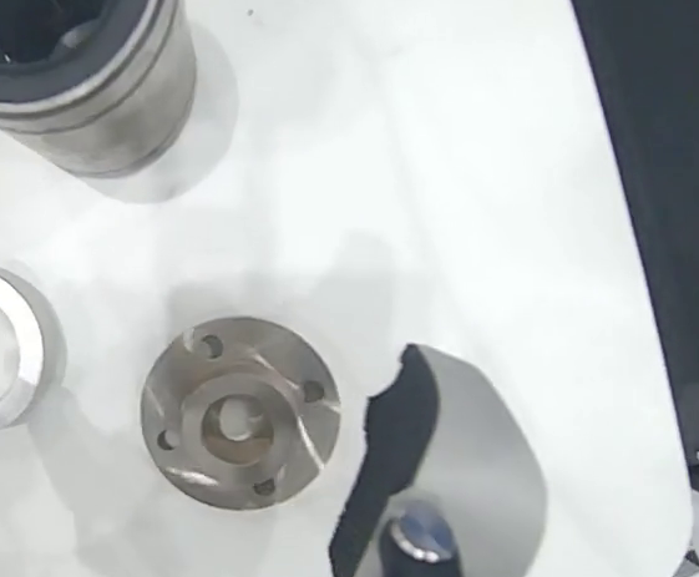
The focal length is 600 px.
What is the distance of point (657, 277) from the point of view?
795 millimetres

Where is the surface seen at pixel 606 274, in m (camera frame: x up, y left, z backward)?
(0.003, -0.067, -0.186)

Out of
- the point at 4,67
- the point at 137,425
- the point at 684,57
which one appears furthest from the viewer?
the point at 684,57

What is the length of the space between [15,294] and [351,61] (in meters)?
0.112

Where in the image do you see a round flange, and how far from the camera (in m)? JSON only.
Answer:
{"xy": [242, 426], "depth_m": 0.171}

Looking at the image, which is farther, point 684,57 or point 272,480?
point 684,57

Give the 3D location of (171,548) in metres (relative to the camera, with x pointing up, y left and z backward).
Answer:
(-0.081, 0.053, -0.169)

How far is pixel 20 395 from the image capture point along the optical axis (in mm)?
151

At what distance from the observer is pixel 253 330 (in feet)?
0.560

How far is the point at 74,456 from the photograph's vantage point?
0.537ft

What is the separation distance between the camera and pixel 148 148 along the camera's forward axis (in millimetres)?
154

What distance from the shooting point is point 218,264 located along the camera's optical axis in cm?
17.0

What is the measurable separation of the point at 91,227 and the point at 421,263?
94 mm

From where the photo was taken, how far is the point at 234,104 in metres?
0.169

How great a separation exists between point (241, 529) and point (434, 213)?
10.7cm

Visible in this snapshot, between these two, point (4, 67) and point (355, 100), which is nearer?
point (4, 67)

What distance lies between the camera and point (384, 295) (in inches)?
6.96

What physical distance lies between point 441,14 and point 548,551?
15.2cm

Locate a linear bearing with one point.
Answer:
(44, 41)
